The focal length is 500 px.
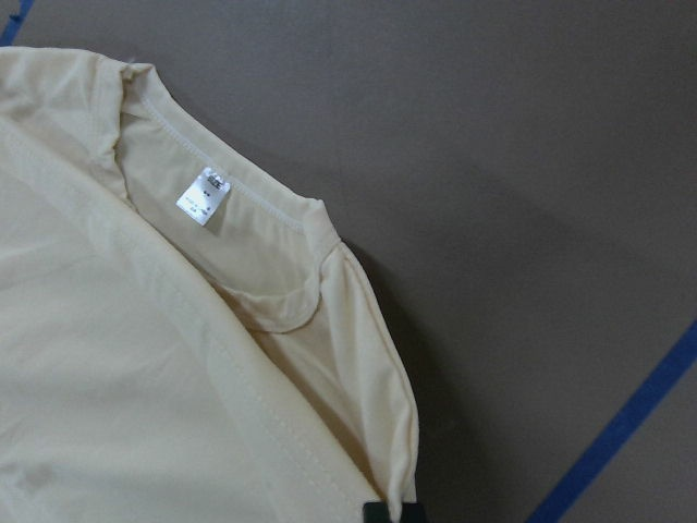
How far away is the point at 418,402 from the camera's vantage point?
24.3 centimetres

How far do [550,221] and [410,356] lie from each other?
90 mm

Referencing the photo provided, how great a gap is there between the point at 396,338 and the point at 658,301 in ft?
0.378

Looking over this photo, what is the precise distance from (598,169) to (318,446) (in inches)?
6.57

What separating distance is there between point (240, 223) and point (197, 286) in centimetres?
3.9

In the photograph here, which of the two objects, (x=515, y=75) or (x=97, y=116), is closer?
(x=515, y=75)

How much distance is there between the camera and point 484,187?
0.235 m

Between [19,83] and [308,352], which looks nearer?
[308,352]

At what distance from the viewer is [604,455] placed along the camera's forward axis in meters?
0.219

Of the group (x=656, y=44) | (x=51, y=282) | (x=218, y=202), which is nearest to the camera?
(x=656, y=44)

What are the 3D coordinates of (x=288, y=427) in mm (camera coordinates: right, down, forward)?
(-24, 64, 192)

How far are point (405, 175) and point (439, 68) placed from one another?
0.053 m

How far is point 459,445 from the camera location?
0.238 meters

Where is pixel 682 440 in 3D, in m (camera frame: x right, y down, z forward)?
(0.140, 0.076, 0.211)

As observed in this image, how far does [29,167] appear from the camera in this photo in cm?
28.7

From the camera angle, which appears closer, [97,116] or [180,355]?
[180,355]

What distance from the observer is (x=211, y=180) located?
10.38 inches

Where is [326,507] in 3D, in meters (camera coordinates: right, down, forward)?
(-0.008, 0.085, 0.173)

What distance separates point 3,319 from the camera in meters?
0.290

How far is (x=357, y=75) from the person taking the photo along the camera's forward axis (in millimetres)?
250

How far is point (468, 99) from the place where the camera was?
237 millimetres

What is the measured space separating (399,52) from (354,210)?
0.079 meters

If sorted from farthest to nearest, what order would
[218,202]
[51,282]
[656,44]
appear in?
[51,282] → [218,202] → [656,44]
